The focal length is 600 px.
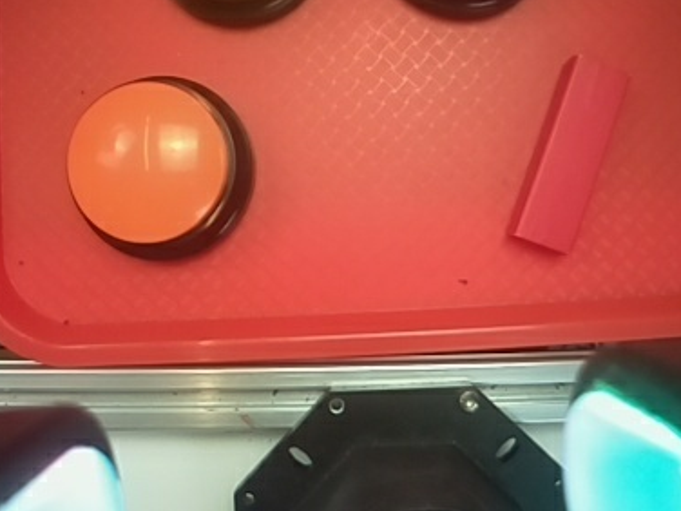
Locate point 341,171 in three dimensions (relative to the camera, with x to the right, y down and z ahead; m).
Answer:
(0.000, -0.042, 0.296)

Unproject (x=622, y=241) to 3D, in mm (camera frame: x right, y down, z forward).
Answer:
(140, -6, 291)

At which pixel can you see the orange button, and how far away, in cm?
(156, 162), 26.6 cm

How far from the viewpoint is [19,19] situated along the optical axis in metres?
0.300

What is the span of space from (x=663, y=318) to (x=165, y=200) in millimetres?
241

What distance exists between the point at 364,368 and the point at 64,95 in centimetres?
20.6

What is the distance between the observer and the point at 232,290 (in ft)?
0.979

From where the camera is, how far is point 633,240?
0.956ft

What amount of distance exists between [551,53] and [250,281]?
18.9cm

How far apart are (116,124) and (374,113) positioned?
0.398ft

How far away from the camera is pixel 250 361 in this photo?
29.3 centimetres

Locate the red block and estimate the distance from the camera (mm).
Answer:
(571,153), 283 mm

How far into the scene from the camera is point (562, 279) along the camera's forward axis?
0.293 meters

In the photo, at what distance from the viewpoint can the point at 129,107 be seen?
0.874ft

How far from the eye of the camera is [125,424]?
30.7cm

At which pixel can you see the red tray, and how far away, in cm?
[361, 294], 29.7 cm

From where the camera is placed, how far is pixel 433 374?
0.954ft
